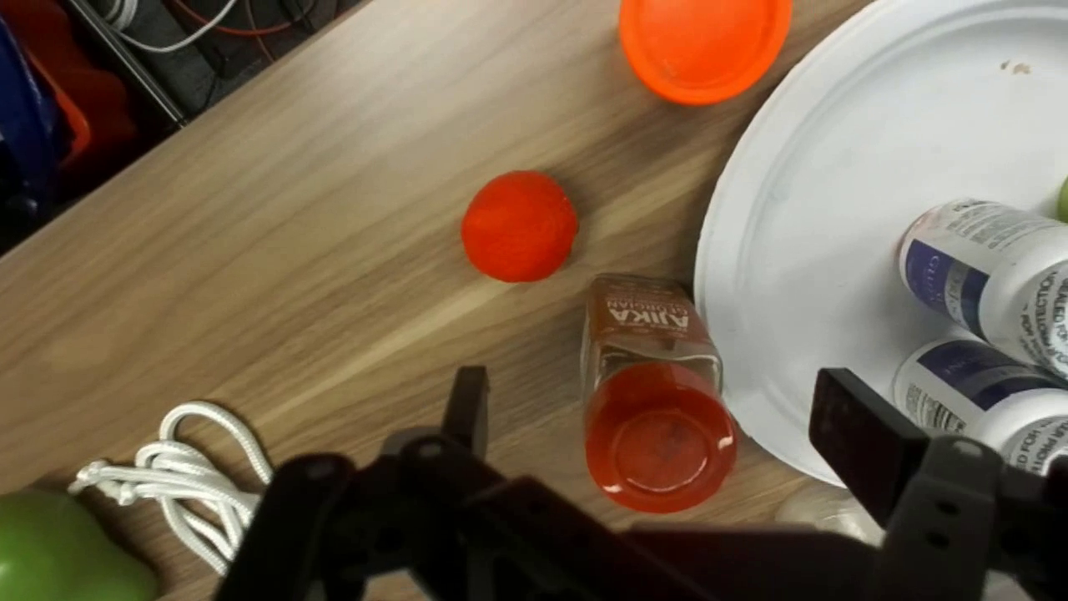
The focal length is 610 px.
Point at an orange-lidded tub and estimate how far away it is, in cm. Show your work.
Pixel: (704, 45)
Edges: (623, 53), (779, 53)
Apparent size = 779 − 623 = 156 px
Physical size ≈ 4.8 cm
Depth = focal length × physical size ÷ apparent size = 610 × 4.8 ÷ 156 = 18.8 cm
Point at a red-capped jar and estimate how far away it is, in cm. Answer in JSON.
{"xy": [654, 396], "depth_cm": 17.2}
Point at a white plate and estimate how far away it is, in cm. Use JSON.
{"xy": [775, 251], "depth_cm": 25.9}
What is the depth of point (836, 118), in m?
0.24
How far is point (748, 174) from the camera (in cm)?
23.1
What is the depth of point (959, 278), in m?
0.22
